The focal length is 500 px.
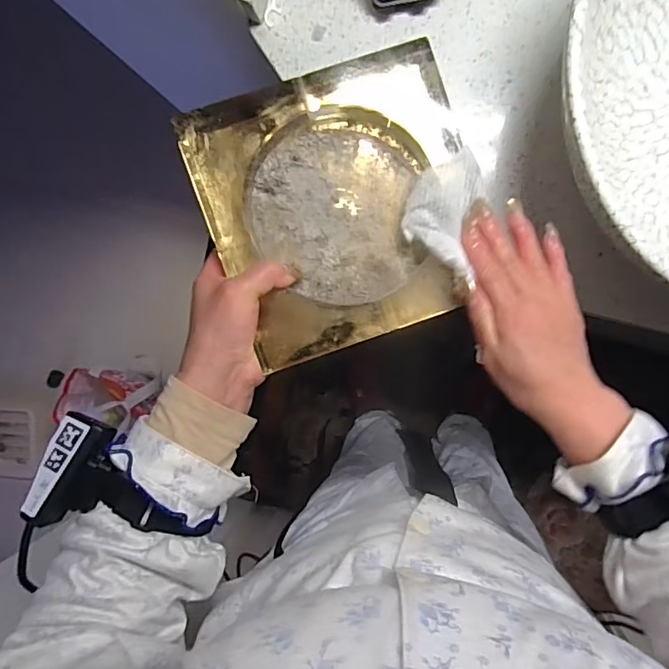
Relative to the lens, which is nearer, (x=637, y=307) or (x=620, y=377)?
(x=637, y=307)

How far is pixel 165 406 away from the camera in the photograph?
0.341 m

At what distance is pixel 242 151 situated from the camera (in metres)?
0.366

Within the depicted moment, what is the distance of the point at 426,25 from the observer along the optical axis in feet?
1.825

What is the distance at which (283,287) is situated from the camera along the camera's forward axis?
36.2 centimetres

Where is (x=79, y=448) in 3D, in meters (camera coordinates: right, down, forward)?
(-0.164, 0.075, 0.334)

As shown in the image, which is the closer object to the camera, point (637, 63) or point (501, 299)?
point (501, 299)

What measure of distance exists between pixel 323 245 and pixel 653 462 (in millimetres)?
271

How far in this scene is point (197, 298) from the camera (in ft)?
1.215

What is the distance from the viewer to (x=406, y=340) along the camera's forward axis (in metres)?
1.163

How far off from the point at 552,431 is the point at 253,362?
0.216 m

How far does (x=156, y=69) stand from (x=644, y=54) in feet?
2.502

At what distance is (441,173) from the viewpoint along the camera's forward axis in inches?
14.40

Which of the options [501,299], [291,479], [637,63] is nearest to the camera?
[501,299]

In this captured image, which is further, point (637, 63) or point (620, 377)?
point (620, 377)

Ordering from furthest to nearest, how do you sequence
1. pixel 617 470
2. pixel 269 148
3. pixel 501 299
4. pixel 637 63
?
1. pixel 637 63
2. pixel 269 148
3. pixel 501 299
4. pixel 617 470

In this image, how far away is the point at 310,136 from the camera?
387mm

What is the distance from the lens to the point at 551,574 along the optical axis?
0.336 meters

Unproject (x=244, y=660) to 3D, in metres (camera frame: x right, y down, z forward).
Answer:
(-0.039, 0.142, 0.216)

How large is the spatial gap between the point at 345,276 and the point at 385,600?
232mm

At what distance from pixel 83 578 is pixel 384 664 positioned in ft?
0.673

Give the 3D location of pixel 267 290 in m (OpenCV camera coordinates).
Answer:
(-0.046, -0.030, 0.353)

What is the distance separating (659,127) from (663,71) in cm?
5.5
